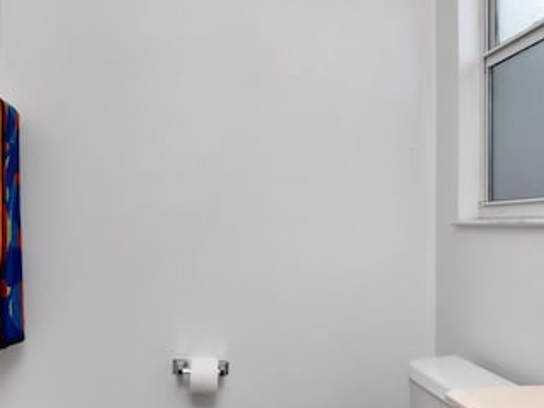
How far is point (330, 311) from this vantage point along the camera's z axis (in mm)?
2081

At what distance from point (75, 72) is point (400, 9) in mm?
1198

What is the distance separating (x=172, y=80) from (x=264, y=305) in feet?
2.85

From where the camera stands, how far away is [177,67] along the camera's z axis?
2.02 m

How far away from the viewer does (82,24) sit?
1.97 m

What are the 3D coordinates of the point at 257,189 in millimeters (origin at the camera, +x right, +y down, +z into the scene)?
(-59, -51, 2052)

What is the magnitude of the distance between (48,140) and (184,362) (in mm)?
921

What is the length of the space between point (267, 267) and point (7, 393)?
40.4 inches

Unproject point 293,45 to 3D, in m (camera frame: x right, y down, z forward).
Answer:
(0.07, -0.57, 2.09)

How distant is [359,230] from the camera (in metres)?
2.11

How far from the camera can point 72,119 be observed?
195cm

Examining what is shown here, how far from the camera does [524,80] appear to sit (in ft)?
5.76

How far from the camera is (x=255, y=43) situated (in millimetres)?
2070

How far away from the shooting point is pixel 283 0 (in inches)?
82.4

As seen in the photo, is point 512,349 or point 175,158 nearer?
point 512,349

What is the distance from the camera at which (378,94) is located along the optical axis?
2.14m

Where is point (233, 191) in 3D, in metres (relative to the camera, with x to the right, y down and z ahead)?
(-0.14, -0.04, 2.04)

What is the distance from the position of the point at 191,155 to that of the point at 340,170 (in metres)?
0.54

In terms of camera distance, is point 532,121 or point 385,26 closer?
point 532,121

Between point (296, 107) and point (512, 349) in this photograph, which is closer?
point (512, 349)

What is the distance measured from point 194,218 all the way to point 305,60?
70cm
